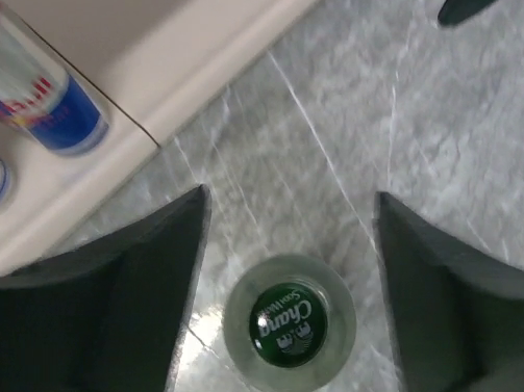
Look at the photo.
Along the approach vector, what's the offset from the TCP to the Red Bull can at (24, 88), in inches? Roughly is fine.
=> 3 inches
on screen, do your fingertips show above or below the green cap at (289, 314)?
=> above
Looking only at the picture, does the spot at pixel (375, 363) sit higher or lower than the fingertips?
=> lower
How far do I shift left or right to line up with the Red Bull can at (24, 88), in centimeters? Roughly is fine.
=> 15 centimeters to the left
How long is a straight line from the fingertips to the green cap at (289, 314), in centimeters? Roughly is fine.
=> 4 centimeters
